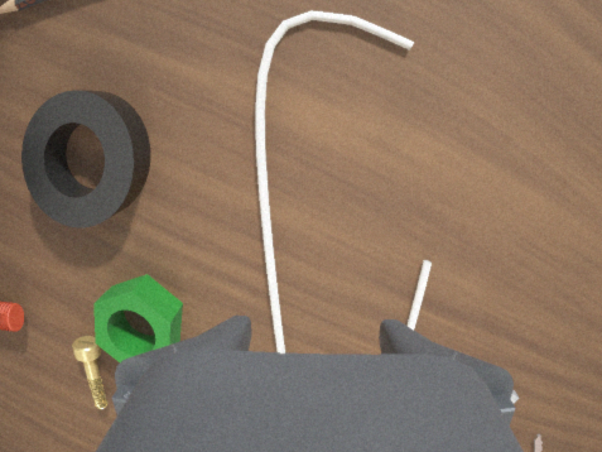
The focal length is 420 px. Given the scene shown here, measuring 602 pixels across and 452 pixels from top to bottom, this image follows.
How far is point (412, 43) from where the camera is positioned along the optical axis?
0.155m

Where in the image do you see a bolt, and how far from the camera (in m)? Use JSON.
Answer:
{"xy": [88, 355], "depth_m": 0.189}

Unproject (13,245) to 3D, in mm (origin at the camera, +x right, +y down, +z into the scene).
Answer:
(-156, 9, 189)

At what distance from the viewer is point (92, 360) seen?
19.5 centimetres

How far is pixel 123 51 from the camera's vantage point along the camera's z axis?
0.531 feet

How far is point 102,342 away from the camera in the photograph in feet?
0.586

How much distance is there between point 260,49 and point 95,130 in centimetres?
7.5

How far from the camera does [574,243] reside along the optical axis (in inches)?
7.07

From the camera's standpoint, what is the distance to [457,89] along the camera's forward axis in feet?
0.534

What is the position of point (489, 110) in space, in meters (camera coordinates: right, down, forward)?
(0.082, -0.051, 0.165)

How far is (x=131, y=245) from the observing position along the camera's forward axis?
0.186m

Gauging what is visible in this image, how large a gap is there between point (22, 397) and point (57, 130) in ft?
0.608

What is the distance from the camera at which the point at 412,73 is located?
16.2 centimetres

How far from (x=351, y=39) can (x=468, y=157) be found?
71mm

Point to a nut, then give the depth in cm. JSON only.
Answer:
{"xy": [143, 302], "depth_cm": 17.2}

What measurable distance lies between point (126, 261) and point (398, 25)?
0.534 ft
